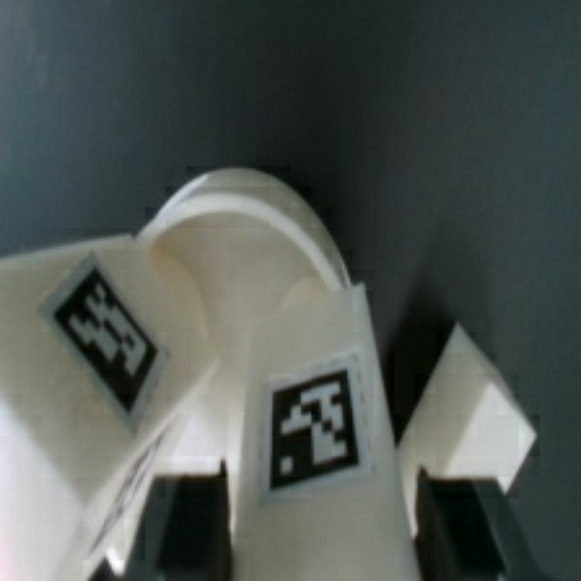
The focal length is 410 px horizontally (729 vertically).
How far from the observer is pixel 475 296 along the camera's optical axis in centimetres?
15.7

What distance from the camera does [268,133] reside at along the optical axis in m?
0.15

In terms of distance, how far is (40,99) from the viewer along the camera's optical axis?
5.68 inches

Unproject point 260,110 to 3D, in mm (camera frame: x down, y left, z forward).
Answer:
(-35, 12, 145)

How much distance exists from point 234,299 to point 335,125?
50 millimetres

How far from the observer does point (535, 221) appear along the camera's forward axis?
151 millimetres

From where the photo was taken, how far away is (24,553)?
0.231 ft

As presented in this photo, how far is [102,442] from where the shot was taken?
0.08 metres

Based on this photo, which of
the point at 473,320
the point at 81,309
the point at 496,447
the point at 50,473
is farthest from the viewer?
the point at 473,320

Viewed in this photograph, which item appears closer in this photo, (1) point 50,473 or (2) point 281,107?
(1) point 50,473

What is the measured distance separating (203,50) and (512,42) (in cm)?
10.6

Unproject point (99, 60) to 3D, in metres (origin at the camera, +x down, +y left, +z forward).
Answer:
(-0.044, 0.067, 0.142)

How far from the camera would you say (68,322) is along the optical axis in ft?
0.28

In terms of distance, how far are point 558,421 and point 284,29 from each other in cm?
13.9

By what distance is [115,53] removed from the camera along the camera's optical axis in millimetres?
141

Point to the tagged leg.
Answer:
[317, 416]
